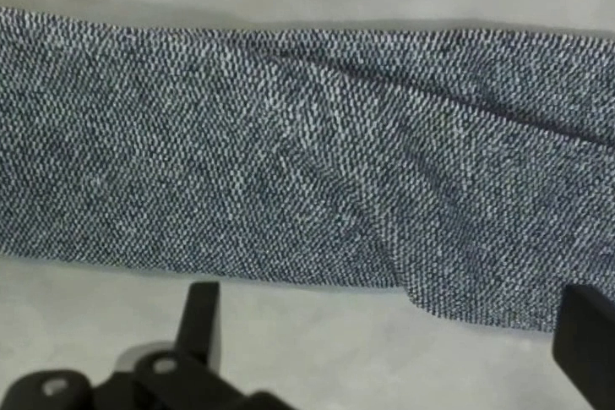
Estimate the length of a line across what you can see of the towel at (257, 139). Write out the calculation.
Physical size ≈ 13.5 cm
Edges: (247, 277), (265, 30)
Apparent size = √((265 − 247)² + (277 − 30)²) = 248 px
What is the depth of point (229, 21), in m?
0.322
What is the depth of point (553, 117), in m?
0.322
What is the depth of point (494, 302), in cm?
33.2
